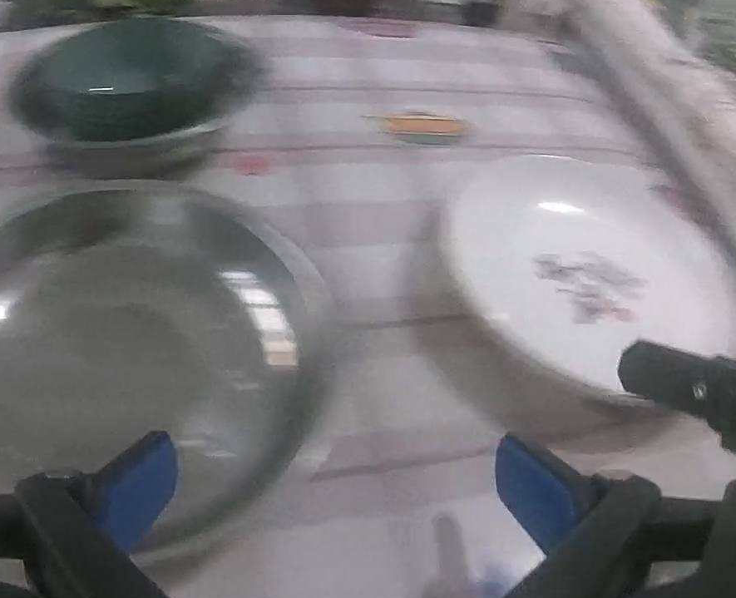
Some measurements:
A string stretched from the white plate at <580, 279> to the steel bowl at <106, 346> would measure 0.264 m.
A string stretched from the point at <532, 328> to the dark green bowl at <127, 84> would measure 0.269 m.
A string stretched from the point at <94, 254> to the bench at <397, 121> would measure 0.248 m.
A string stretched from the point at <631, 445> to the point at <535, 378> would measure 0.062 m.
